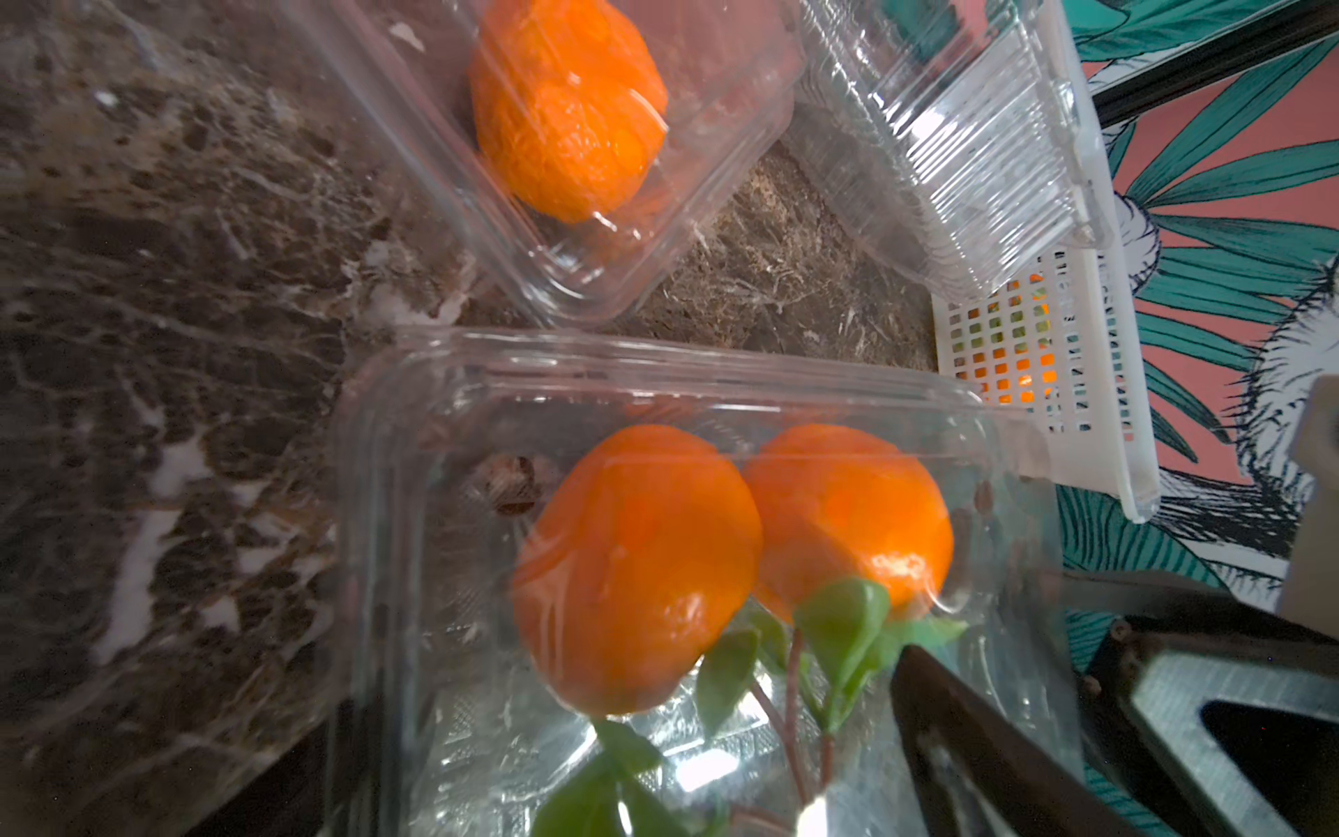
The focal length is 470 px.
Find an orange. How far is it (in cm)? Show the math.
Position in the image: (565, 77)
Edge pixels: (475, 111), (664, 111)
Size in pixels = 664 - 475 = 189 px
Real size ≈ 5.3 cm
Distance from the camera = focal length · real size / size in pixels = 470 · 5.3 / 189 = 13.2 cm
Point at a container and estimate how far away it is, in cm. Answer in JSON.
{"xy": [476, 754], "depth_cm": 12.3}
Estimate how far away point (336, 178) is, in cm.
11.8
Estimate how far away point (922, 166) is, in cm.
19.2
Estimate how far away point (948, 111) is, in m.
0.183
